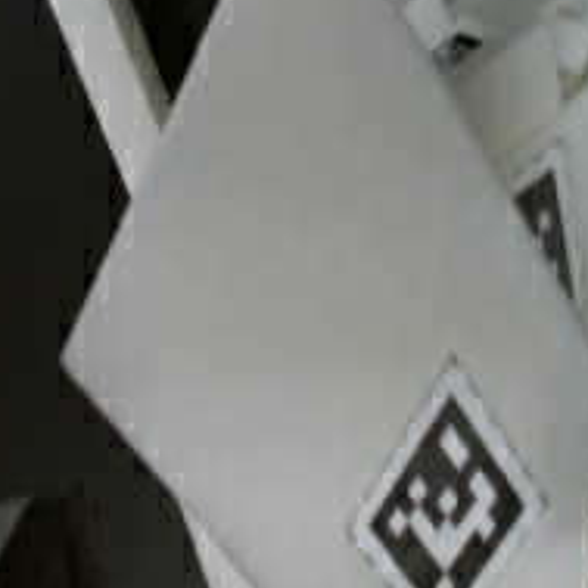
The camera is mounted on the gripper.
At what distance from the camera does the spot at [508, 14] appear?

Roughly 0.114 m from the viewpoint.

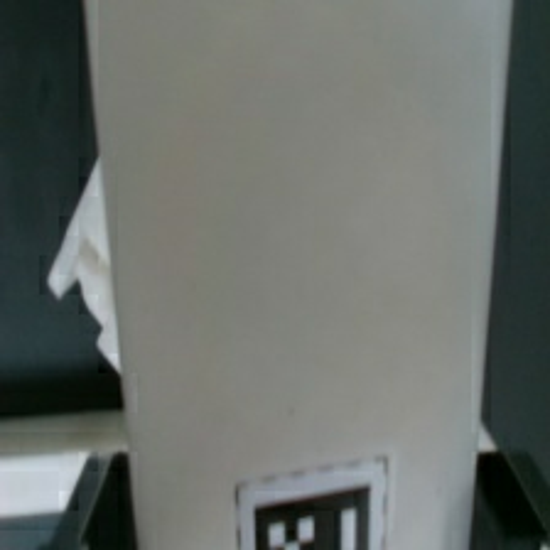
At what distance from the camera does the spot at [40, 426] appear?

Roughly 0.247 m from the viewpoint.

